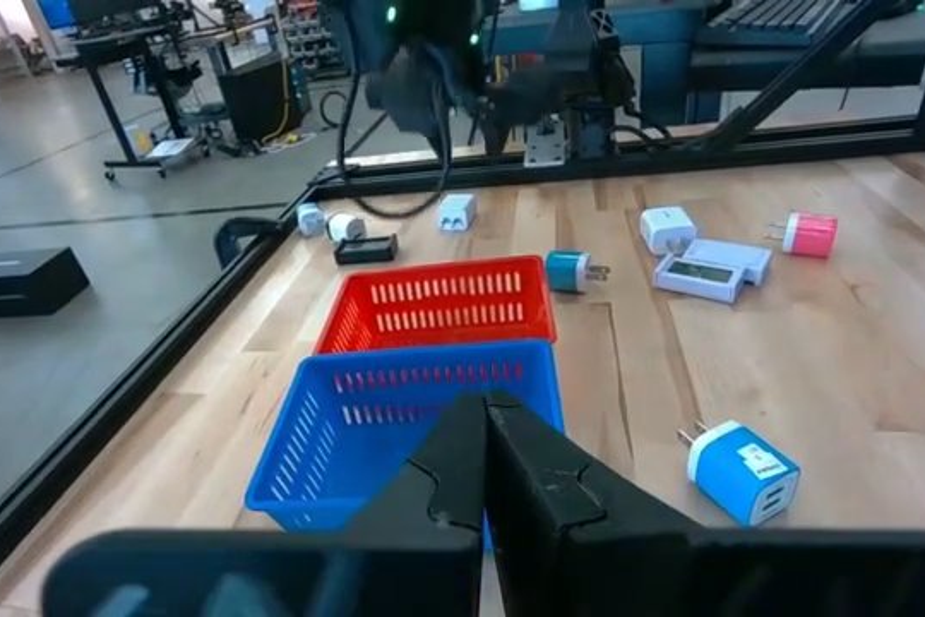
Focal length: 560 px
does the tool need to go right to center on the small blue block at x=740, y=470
yes
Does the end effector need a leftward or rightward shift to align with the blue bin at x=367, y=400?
I'd say left.
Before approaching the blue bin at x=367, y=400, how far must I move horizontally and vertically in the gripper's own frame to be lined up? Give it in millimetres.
You'd move 52 millimetres left and 118 millimetres down.
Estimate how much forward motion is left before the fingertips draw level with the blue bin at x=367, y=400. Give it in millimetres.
219 millimetres forward.
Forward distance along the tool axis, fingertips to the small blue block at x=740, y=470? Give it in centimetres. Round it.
Roughly 13 centimetres ahead of the tips.
